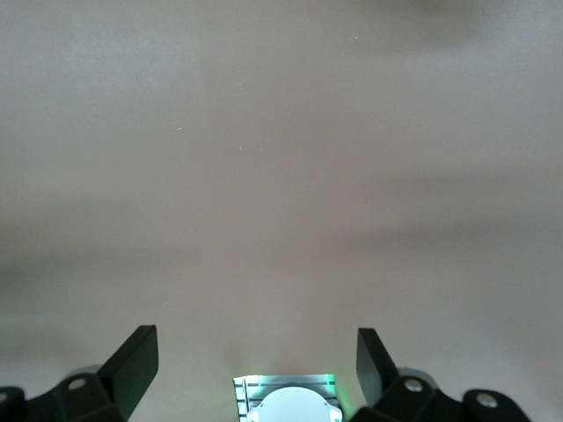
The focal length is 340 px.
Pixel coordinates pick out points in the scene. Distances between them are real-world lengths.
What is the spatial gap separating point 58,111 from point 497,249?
0.732 meters

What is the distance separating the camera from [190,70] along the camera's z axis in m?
0.489

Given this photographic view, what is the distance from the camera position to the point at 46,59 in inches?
19.22

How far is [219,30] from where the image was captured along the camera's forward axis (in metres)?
0.471

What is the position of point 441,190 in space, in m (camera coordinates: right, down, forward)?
(0.248, -0.035, 0.535)

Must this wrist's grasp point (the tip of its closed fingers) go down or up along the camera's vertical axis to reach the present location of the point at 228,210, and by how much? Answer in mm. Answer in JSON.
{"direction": "up", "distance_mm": 63}

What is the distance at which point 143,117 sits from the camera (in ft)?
1.677

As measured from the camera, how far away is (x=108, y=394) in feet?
0.361

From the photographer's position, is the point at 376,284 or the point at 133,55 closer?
the point at 133,55

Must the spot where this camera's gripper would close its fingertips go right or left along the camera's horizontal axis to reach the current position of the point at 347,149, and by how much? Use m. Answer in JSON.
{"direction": "right", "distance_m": 0.108}

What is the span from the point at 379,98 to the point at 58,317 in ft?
2.232

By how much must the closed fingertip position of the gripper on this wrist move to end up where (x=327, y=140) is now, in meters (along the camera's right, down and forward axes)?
(0.077, -0.169, 0.351)

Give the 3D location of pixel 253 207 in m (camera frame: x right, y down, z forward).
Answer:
(-0.048, -0.007, 0.552)

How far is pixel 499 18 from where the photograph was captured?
45.7 centimetres

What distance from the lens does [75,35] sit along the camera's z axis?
0.478 m

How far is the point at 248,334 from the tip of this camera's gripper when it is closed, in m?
0.498

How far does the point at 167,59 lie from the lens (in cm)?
48.5

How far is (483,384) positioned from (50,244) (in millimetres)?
840

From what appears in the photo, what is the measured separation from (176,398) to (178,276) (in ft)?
0.925

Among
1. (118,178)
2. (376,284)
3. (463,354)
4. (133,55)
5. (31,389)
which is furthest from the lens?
(31,389)

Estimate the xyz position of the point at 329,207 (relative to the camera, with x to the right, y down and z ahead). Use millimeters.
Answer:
(73, -7, 549)

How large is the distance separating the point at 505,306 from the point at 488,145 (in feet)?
0.963

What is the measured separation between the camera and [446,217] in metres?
0.549

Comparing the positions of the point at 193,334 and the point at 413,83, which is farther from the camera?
the point at 193,334

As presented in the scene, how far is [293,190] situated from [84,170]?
336 mm

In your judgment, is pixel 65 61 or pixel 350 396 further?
pixel 350 396

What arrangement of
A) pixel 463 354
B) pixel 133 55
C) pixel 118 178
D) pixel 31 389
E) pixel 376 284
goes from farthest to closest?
pixel 31 389 > pixel 463 354 > pixel 376 284 > pixel 118 178 > pixel 133 55
